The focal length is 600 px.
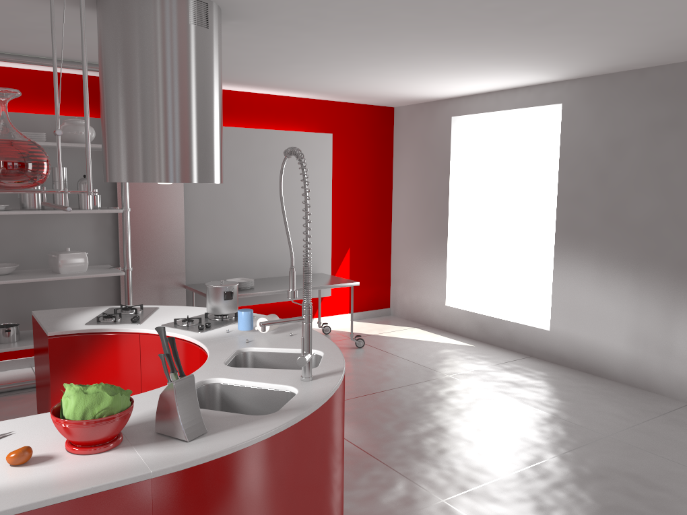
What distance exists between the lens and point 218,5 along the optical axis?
3199 mm

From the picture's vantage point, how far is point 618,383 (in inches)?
200

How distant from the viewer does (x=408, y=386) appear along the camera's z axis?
4.93 meters

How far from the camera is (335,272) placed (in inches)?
279

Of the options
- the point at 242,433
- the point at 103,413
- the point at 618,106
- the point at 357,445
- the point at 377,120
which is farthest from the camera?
the point at 377,120

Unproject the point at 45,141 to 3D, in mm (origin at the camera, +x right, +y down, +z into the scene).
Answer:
(-2474, -967, 4958)

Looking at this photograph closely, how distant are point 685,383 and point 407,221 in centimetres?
352

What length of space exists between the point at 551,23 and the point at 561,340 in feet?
10.1

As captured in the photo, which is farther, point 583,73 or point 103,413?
point 583,73

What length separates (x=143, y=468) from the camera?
1.62 m

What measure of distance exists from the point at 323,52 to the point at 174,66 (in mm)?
1583

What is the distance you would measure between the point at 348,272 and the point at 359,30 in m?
3.85

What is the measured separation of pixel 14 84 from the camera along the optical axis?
5.05 metres

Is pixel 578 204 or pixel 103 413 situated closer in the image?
pixel 103 413

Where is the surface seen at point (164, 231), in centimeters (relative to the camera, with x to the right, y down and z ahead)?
(-165, -24, 553)

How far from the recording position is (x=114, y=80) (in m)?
3.01

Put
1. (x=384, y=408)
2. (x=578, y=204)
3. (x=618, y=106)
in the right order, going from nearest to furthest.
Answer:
(x=384, y=408)
(x=618, y=106)
(x=578, y=204)

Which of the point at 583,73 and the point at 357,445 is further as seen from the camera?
the point at 583,73

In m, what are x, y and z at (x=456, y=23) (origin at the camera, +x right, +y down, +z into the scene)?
(0.67, -1.38, 3.52)

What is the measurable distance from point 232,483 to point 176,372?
37cm

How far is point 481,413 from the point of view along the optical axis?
14.4 ft

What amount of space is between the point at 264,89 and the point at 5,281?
304cm

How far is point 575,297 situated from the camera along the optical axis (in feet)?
17.7
